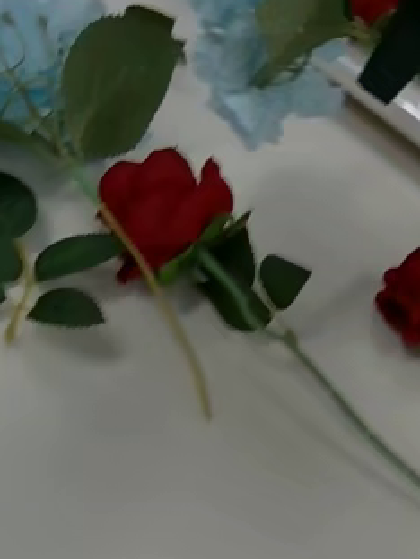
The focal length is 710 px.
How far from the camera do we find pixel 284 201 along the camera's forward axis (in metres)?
0.564

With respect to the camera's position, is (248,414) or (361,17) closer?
(248,414)

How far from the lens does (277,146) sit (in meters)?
0.616

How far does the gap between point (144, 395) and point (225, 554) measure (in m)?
0.098

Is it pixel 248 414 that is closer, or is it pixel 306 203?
pixel 248 414

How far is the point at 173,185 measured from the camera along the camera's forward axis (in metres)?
0.422

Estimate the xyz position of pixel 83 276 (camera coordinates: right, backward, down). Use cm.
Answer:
(-7.5, -43.4, -0.1)

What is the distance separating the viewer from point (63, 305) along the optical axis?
0.382 meters

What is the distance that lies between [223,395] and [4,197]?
0.176 metres

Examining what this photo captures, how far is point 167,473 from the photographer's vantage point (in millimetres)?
359

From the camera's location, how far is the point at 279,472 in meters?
0.383

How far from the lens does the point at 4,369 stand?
371mm

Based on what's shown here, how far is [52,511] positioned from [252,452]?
0.114 m

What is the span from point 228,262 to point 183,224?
0.152ft

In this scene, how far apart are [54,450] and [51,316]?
0.234ft

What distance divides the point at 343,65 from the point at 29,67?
1.166 ft

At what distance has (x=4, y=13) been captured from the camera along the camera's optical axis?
1.386ft

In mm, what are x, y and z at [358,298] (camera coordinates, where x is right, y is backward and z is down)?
(109, -513, 14)

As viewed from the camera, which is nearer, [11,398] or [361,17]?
[11,398]

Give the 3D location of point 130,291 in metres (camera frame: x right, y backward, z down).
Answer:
(-0.048, -0.440, 0.008)

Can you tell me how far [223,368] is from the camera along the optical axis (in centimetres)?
42.1
